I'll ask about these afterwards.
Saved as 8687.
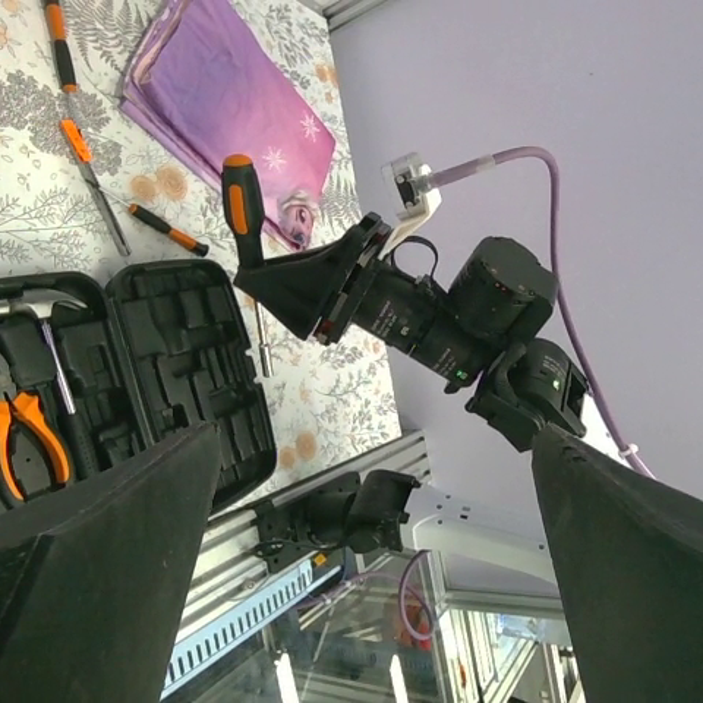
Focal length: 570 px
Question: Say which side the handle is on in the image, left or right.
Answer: left

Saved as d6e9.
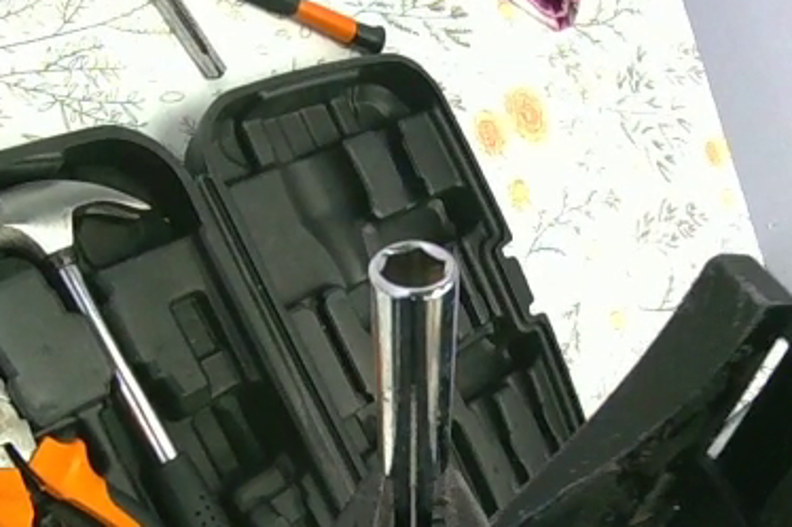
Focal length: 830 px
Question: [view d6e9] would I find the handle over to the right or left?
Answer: left

